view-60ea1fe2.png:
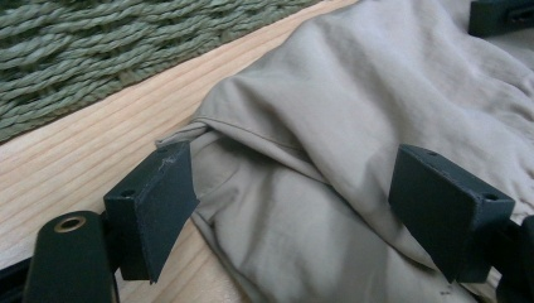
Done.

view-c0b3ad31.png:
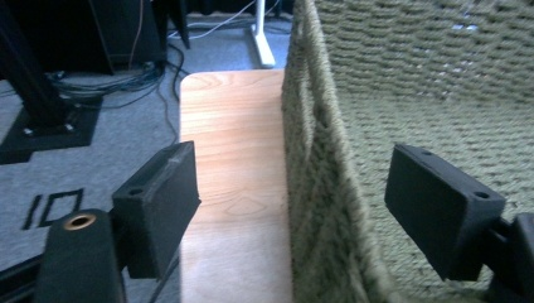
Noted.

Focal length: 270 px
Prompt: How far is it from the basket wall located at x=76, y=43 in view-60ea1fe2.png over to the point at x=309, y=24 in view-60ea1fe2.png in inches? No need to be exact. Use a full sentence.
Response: The basket wall located at x=76, y=43 in view-60ea1fe2.png and the point at x=309, y=24 in view-60ea1fe2.png sit about 3in from each other.

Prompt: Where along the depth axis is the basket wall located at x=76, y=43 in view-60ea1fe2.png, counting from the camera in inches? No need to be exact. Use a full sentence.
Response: Along the camera's viewing axis, the basket wall located at x=76, y=43 in view-60ea1fe2.png is 4in out.

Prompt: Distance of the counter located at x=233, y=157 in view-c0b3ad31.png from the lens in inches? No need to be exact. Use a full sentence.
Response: Looking through the camera, the counter located at x=233, y=157 in view-c0b3ad31.png is about 10in away.

